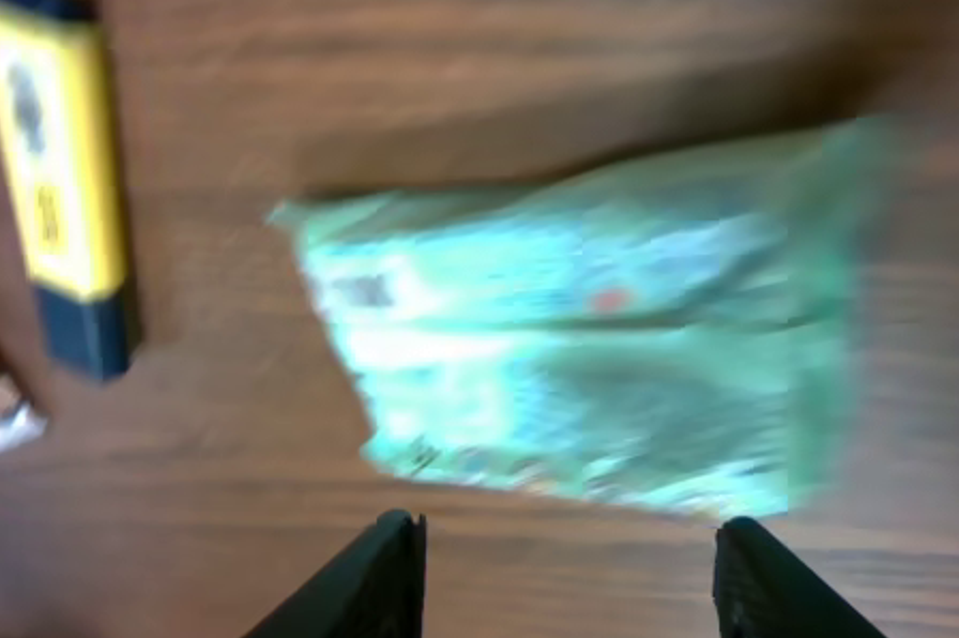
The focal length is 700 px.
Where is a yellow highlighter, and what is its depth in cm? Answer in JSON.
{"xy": [41, 50], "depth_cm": 15.9}
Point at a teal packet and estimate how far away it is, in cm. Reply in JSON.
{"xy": [589, 326], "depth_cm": 13.4}
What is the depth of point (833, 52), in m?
0.119
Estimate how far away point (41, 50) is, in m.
0.159
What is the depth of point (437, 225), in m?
0.138
